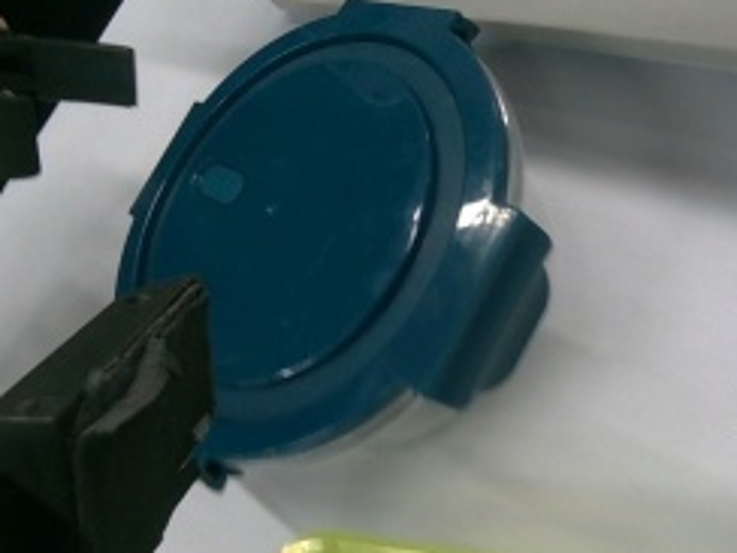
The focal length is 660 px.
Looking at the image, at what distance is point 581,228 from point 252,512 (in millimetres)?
161

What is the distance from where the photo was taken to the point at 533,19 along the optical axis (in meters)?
0.241

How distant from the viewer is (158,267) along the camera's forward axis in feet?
0.741

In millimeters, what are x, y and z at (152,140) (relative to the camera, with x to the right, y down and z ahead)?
(-125, -79, 393)

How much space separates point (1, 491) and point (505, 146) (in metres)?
0.130

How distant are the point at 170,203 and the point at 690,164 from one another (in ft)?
0.572

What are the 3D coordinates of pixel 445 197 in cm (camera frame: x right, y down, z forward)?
(2.0, -2.0, 16.6)

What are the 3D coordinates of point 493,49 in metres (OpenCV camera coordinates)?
(0.052, -0.093, 0.266)

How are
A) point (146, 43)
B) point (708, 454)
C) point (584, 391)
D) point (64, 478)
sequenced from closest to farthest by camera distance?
point (64, 478), point (708, 454), point (584, 391), point (146, 43)

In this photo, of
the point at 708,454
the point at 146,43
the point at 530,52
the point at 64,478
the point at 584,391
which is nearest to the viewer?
the point at 64,478

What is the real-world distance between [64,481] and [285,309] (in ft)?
0.397

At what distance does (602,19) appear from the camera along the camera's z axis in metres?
0.222

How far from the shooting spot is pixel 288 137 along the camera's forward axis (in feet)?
0.685

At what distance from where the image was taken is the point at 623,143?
0.218 metres

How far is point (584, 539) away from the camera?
183mm

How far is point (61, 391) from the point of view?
68 mm

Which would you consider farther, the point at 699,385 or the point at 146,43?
the point at 146,43

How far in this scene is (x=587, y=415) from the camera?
0.637 feet

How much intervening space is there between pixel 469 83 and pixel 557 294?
0.078 meters

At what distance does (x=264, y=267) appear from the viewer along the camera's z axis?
195mm

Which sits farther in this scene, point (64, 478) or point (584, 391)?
point (584, 391)

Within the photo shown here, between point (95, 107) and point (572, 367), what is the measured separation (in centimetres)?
37.1

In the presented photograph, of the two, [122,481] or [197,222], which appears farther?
[197,222]
